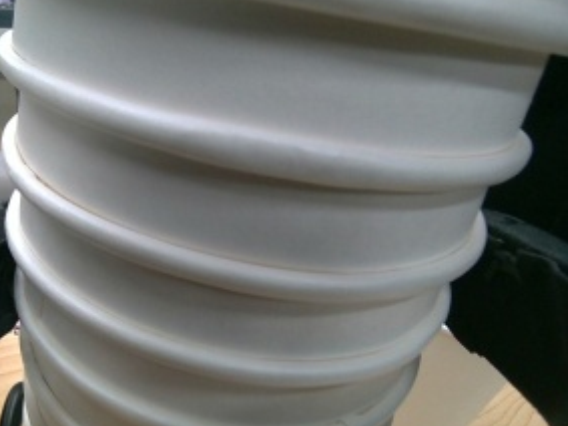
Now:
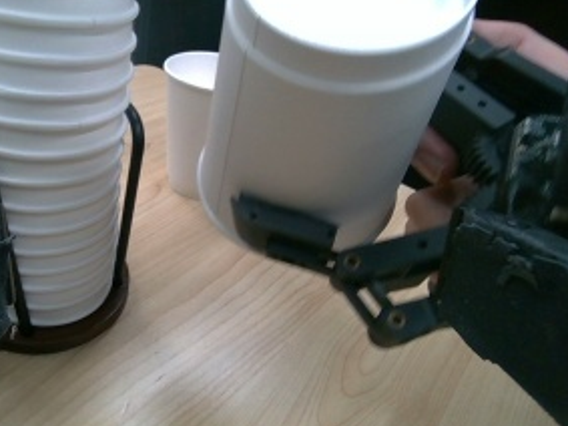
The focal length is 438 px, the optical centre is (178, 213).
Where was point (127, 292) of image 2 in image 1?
out of view
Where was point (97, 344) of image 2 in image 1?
out of view
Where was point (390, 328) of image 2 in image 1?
out of view
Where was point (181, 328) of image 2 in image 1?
out of view
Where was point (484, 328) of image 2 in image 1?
on the gripper
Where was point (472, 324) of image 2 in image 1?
on the gripper
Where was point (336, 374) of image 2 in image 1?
out of view
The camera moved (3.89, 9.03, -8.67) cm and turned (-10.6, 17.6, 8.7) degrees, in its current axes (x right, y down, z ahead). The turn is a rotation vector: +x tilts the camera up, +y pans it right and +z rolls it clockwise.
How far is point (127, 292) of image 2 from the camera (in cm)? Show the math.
In image 1: out of view, so can't triangulate
Depth by eye ≈ 28.9 cm
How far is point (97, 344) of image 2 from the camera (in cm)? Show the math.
In image 1: out of view, so can't triangulate
Depth by eye ≈ 26.4 cm
